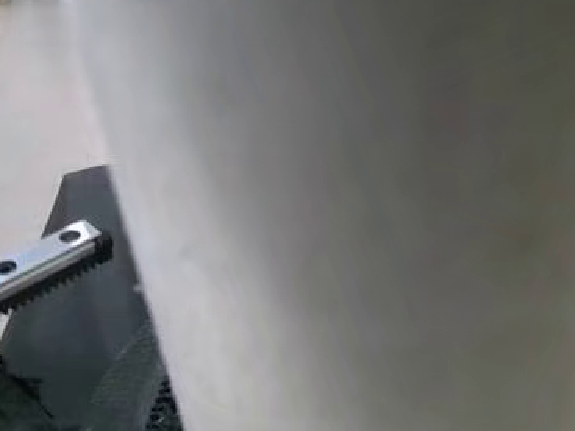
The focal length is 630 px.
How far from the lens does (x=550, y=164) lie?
0.147 ft

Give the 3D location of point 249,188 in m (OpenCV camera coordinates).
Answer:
(-0.003, -0.002, 0.051)

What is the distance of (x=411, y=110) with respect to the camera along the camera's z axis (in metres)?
0.045

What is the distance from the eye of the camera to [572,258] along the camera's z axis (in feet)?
0.159

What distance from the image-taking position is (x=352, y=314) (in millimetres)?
54

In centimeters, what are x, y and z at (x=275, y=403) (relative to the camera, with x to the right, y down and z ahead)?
(-0.1, 1.8, 6.1)

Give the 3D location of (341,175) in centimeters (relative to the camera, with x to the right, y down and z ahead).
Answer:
(0.4, -0.3, 4.8)

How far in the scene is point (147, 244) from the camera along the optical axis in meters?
0.061

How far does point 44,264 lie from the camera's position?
0.656ft

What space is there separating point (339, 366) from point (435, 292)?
0.012 m

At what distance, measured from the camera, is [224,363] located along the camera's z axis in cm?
6.2

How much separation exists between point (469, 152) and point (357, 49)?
0.037 ft

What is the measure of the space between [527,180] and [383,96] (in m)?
0.012

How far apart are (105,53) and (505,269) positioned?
0.120 ft

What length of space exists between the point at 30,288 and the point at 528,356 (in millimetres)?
173

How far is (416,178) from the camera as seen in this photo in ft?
0.154

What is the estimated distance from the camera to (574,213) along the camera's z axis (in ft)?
0.153
